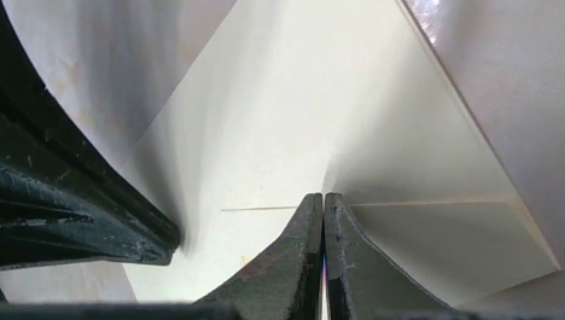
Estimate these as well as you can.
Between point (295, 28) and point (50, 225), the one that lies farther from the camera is point (50, 225).
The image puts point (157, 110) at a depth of 225 mm.
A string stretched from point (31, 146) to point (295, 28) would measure 109 mm.
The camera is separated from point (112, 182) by 216 mm.
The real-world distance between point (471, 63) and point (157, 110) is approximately 147 mm.
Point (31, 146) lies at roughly 197 mm from the camera.
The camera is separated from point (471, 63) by 112 mm.
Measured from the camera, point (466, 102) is 115 mm away.
